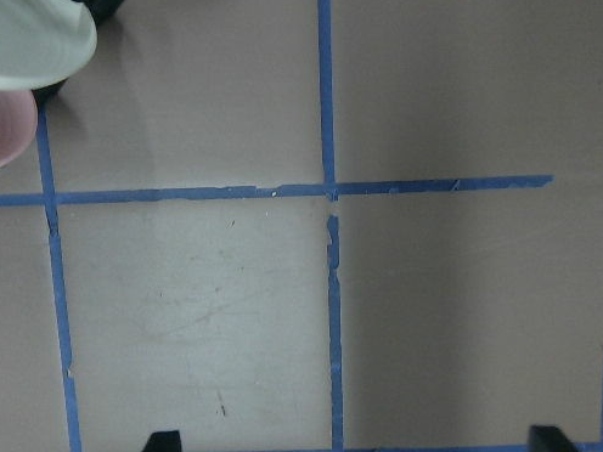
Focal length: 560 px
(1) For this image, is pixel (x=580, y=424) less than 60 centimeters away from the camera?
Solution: yes
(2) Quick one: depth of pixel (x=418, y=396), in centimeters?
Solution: 49.1
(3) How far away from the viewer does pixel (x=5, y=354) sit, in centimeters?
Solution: 50.2
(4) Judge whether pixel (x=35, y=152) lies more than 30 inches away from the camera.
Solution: no
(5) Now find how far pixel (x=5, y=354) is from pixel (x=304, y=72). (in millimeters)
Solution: 362
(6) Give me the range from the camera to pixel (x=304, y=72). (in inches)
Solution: 18.8
